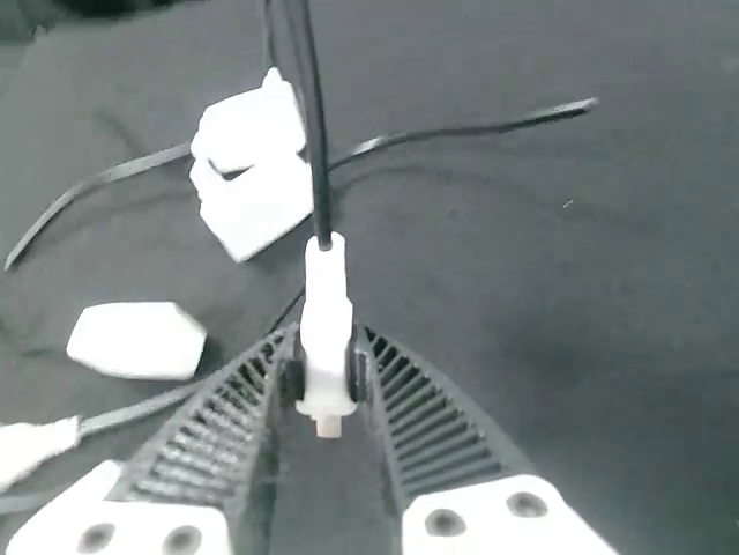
Operator: Judging by depth only, is the point at (226, 334) nearer to the viewer than the point at (534, 503)? True or false?
Robot: False
Operator: Guess how far the point at (567, 209) is from the lens. Measure in inches. Number only.
Robot: 8.7
Operator: I'd like to know the distance between the point at (681, 113) and the point at (534, 503). Measure in inches. Number only.
Robot: 8.5
